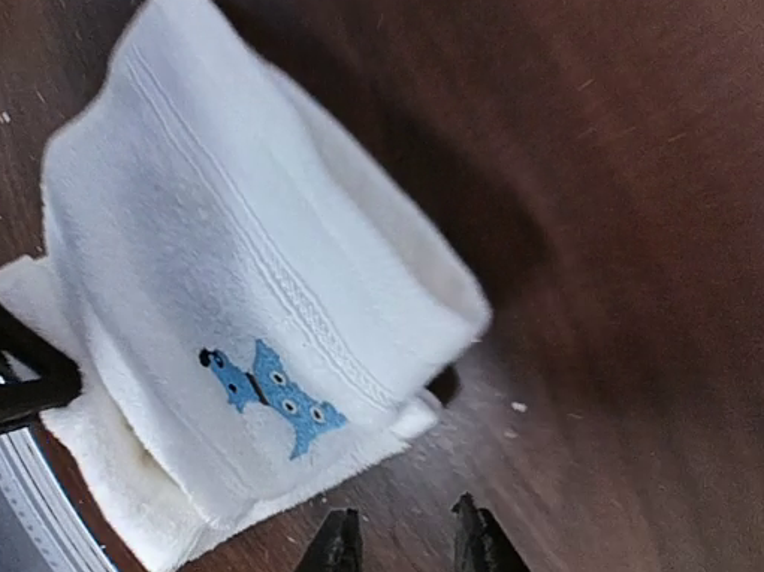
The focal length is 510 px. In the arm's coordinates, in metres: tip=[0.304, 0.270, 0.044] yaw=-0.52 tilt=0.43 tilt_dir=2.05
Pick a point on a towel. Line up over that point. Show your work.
Towel: at (254, 302)
Where the gripper would land: (462, 438)
Error right in the image ≈ -0.049 m
Error up in the image ≈ 0.039 m
Image right, in the arm's axes = (cos(yaw), sin(yaw)) = (cos(-0.52), sin(-0.52)) = (0.868, -0.497)
Image up, in the arm's axes = (-sin(yaw), cos(yaw)) = (0.497, 0.868)
Move = error right · image right + error up · image up = -0.049 · (0.868, -0.497) + 0.039 · (0.497, 0.868) = (-0.023, 0.058) m
Target = tip + move = (0.304, 0.270) + (-0.023, 0.058) = (0.281, 0.328) m
Length of the move = √((-0.023)² + 0.058²) = 0.062 m
Lined up before the move (within 0.02 m)? 0.062 ≥ 0.02, so no
